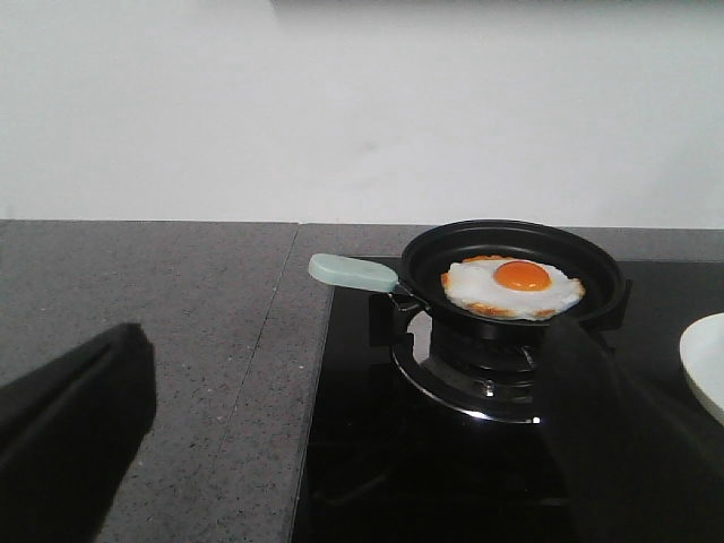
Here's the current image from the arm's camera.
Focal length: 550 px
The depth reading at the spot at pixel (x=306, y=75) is 64.4 cm.
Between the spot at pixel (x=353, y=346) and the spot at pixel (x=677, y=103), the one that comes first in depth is the spot at pixel (x=353, y=346).
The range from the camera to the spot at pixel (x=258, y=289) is 57.9 cm.
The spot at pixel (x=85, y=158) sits 70.1 cm from the camera.
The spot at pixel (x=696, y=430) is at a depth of 7.0 cm.
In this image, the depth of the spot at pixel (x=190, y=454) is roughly 38.1 cm.
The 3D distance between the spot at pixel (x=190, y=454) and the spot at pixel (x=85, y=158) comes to 46.7 cm.
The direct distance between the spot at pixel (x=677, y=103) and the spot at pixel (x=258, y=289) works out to 51.8 cm.
